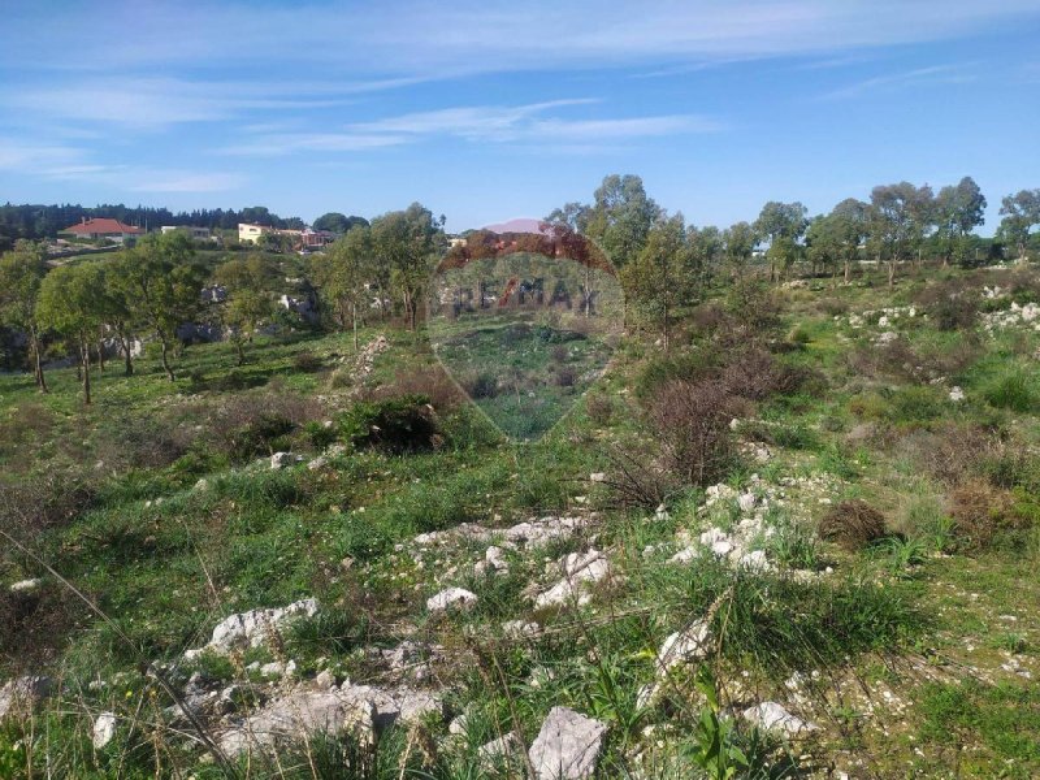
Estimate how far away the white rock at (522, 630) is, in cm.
457.2
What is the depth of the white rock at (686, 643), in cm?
369.5
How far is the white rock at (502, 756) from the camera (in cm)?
293.9
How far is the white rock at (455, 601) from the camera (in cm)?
524.2
